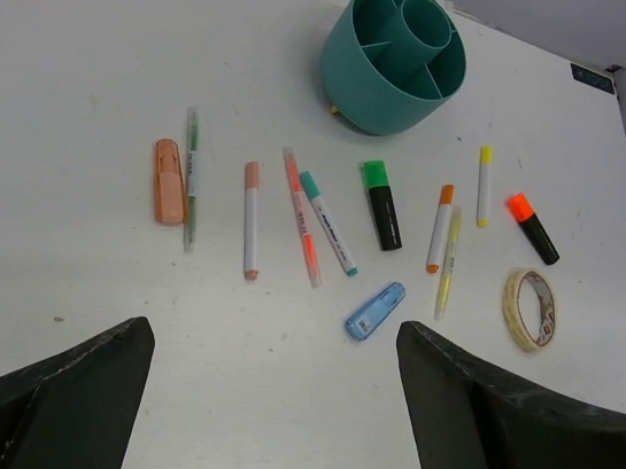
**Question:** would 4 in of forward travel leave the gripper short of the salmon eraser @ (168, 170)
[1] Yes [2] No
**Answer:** 1

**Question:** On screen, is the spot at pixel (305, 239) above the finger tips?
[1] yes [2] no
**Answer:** 1

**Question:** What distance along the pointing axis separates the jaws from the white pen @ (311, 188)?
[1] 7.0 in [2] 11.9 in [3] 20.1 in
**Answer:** 2

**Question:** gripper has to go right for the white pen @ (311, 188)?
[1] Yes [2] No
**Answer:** 1

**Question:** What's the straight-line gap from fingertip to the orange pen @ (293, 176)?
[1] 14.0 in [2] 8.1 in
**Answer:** 1

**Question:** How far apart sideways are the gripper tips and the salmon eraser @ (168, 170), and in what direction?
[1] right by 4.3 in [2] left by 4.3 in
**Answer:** 2

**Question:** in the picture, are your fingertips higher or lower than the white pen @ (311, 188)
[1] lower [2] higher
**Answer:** 1

